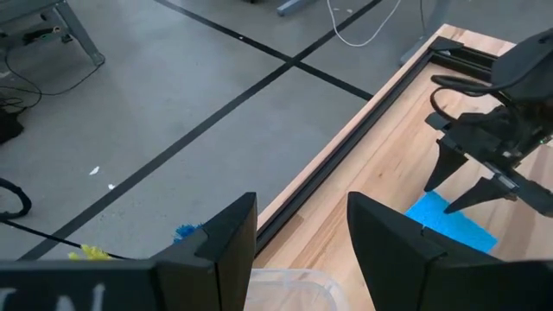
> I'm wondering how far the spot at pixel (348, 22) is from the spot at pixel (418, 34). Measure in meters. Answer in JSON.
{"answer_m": 0.578}
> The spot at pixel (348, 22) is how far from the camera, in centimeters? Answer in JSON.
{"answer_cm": 241.5}
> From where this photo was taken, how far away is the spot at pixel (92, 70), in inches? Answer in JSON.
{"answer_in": 84.2}
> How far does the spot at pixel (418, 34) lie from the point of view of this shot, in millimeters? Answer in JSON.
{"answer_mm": 2245}
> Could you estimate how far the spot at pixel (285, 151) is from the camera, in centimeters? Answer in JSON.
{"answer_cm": 158.1}
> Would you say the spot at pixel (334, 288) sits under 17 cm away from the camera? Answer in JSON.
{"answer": false}
